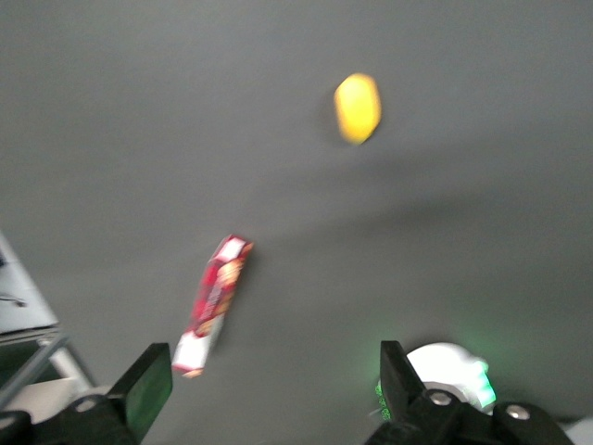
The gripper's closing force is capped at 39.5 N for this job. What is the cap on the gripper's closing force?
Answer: 39.5 N
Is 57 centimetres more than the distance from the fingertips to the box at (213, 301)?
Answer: yes
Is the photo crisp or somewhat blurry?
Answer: Somewhat blurry
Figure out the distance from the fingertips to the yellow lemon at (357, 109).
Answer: approximately 32 centimetres
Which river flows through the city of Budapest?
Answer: The Danube
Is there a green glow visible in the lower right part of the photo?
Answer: Yes, there is a green glow there.
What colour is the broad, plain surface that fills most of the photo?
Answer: Grey
